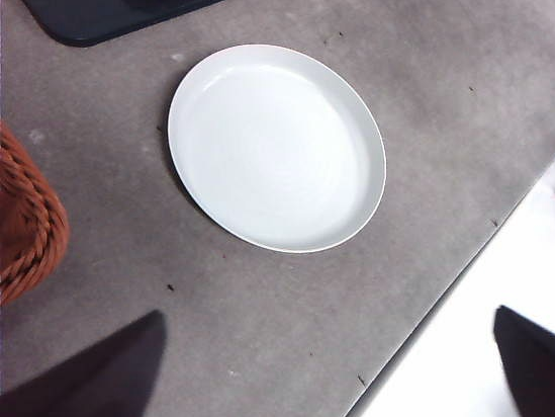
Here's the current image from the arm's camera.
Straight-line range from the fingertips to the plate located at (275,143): 28.4 centimeters.
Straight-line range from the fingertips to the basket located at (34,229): 19.7 centimeters.
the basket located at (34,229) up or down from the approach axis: Down.
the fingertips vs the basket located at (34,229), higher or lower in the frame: Lower.
